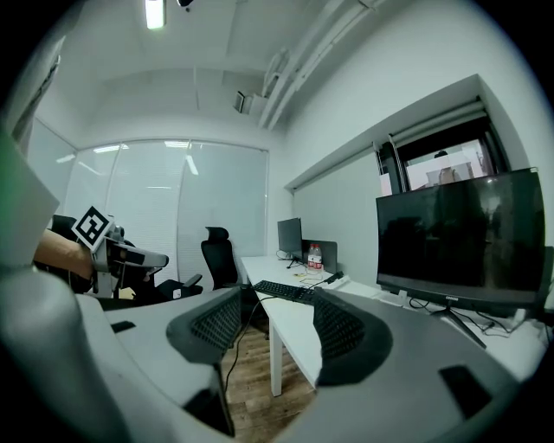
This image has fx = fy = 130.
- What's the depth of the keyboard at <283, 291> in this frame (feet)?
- 2.0 ft
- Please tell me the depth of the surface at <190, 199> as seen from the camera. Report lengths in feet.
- 4.6 ft
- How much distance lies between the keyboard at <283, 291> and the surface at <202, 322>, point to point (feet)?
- 2.0 ft
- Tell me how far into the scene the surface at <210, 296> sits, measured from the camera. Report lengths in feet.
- 0.3 ft
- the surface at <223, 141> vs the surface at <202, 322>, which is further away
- the surface at <223, 141>
